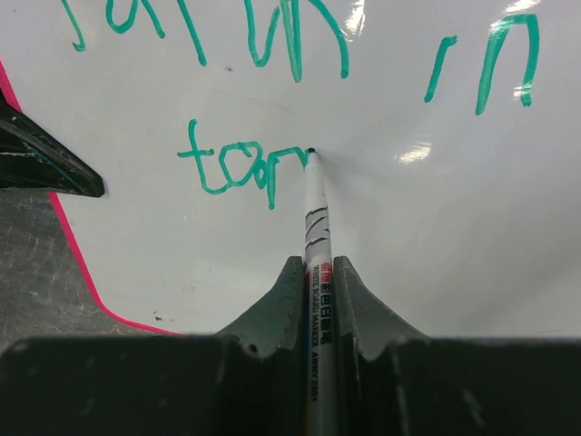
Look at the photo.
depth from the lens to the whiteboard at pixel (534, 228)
175 mm
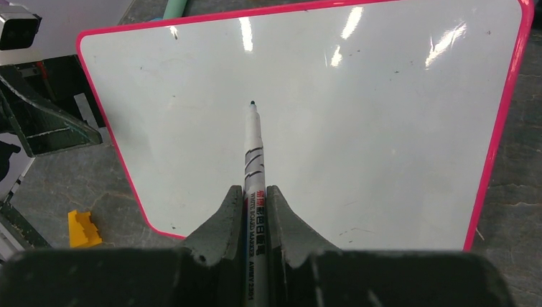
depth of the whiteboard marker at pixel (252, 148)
153 mm
